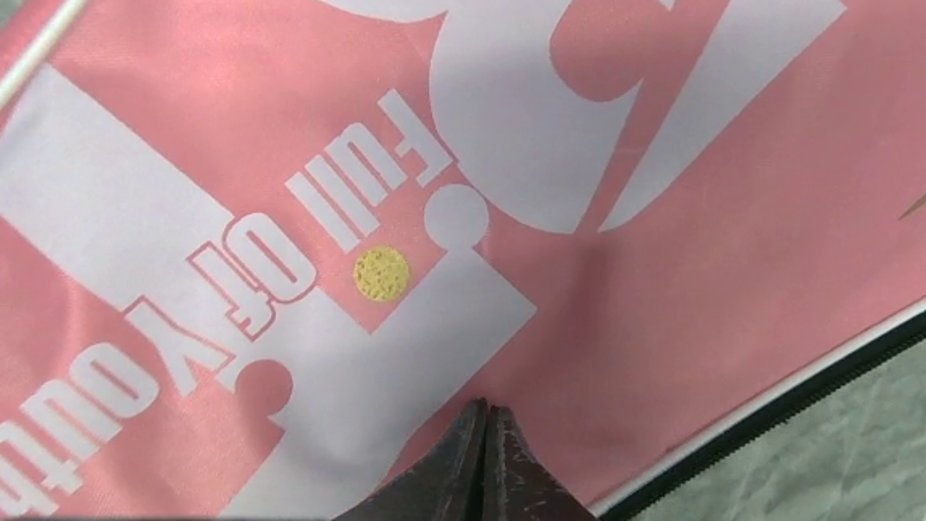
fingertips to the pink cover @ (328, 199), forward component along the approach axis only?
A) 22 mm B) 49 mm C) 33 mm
C
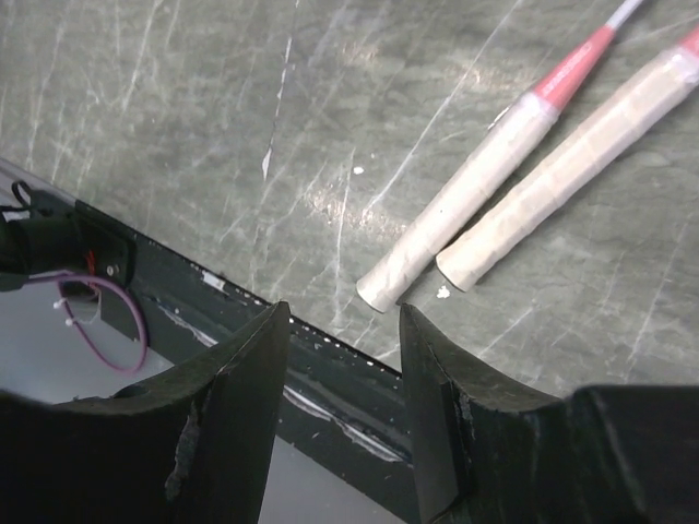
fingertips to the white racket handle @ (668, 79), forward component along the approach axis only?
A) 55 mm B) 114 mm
B
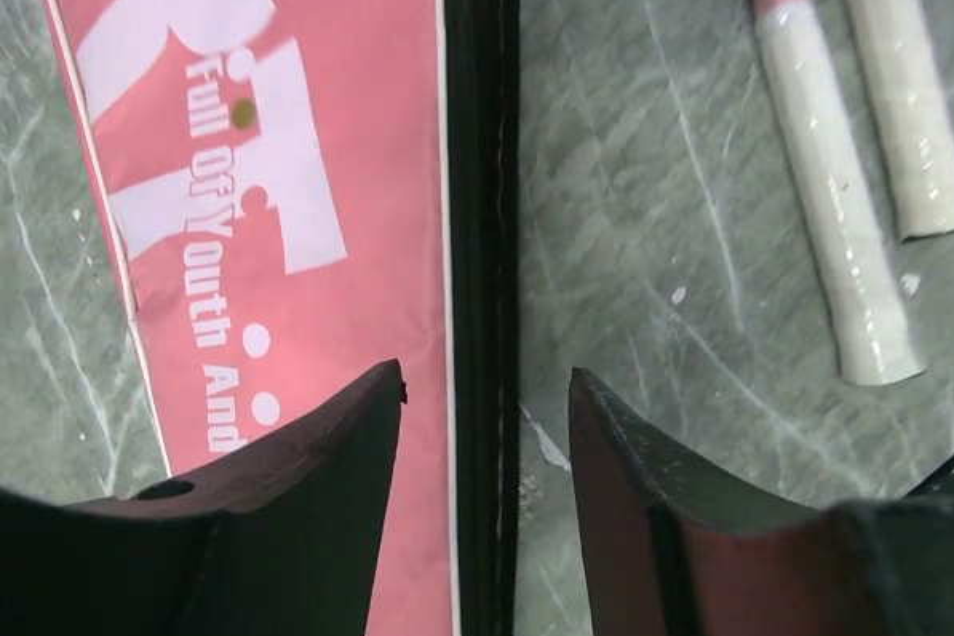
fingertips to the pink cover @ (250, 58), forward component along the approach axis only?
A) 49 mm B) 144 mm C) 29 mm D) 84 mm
B
